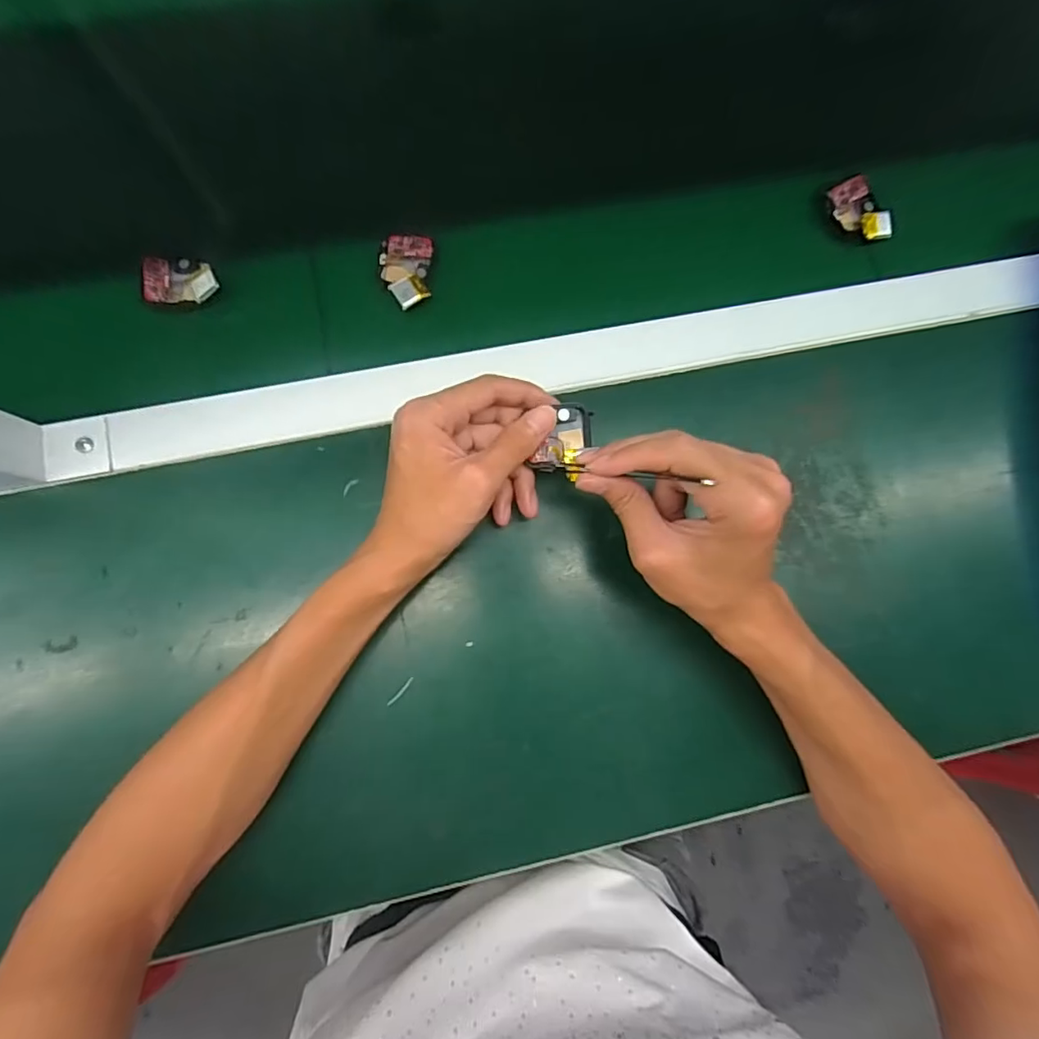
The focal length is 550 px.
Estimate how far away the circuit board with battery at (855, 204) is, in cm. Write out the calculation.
Opposite edges: (844, 179), (886, 240)
Actual span ≈ 5.6 cm
Span in pixels = √((886 - 844)² + (240 - 179)²) = 74 px
Distance = focal length × actual span / span in pixels = 550 × 5.6 / 74 = 41.6 cm
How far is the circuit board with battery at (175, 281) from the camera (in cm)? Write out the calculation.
Opposite edges: (141, 280), (220, 285)
Actual span ≈ 5.4 cm
Span in pixels = √((220 - 141)² + (285 - 280)²) = 79 px
Distance = focal length × actual span / span in pixels = 550 × 5.4 / 79 = 37.6 cm
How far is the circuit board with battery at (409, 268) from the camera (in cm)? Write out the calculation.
Opposite edges: (406, 234), (406, 311)
Actual span ≈ 5.4 cm
Span in pixels = 311 - 234 = 77 px
Distance = focal length × actual span / span in pixels = 550 × 5.4 / 77 = 38.6 cm
